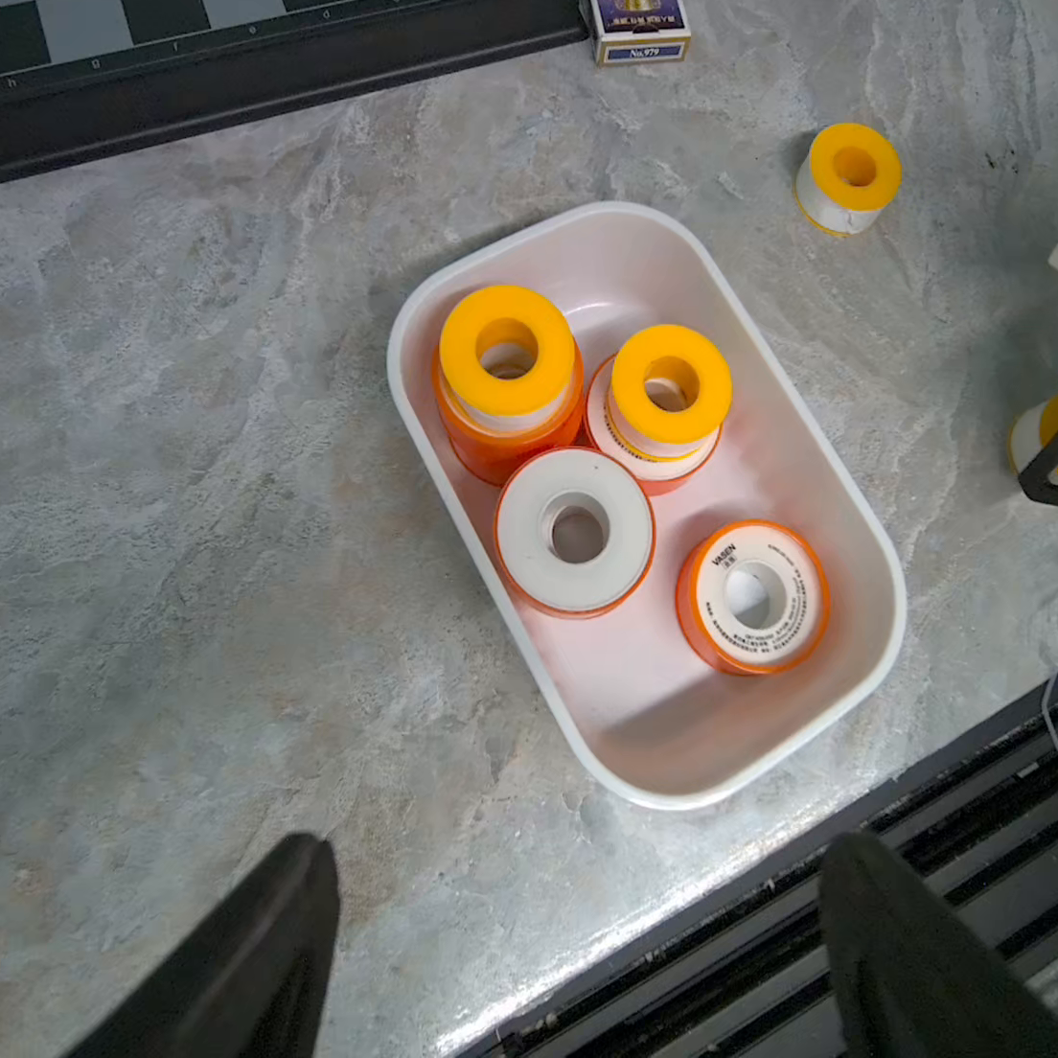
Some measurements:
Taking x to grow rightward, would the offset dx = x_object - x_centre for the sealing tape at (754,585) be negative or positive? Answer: positive
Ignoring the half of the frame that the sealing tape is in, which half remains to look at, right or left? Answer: left
